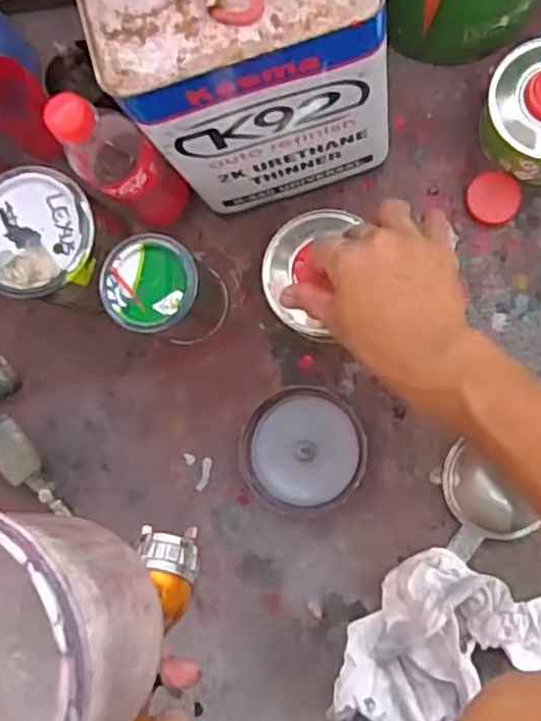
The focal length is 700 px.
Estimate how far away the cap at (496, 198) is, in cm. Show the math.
Opposite edges: (493, 170), (493, 227)
Actual size: about 5.0 cm
Size in pixels = 227 - 170 = 57 px
Depth = focal length * actual size / size in pixels = 700 * 5.0 / 57 = 61.4 cm
